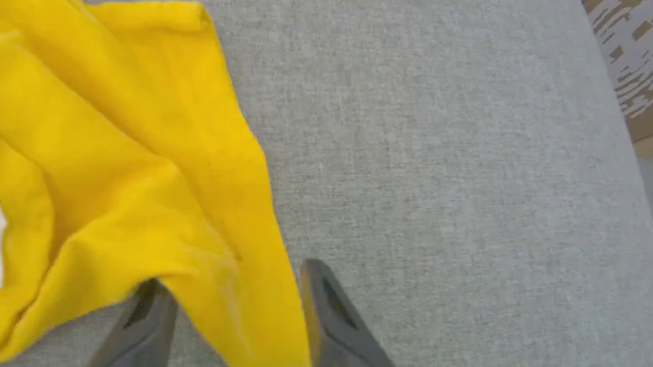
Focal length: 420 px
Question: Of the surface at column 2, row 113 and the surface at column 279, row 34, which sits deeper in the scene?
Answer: The more distant is the surface at column 279, row 34.

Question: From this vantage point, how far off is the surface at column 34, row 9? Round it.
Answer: Looks like 4 in.

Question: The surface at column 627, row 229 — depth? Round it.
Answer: Its depth is about 8 in.

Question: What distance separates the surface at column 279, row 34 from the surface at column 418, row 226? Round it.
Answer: 3 in or so.

